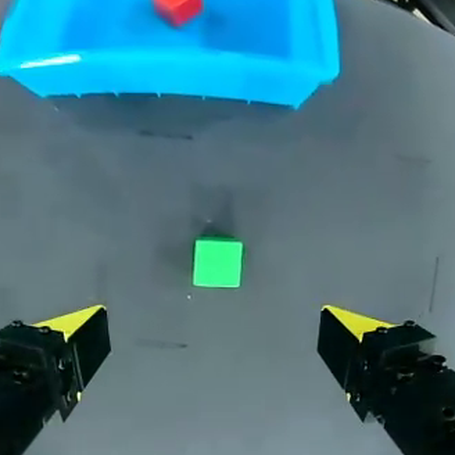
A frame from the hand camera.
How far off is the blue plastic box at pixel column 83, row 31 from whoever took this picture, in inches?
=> 7.9
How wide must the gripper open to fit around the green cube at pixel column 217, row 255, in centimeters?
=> 3.0
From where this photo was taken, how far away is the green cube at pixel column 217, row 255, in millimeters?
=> 179
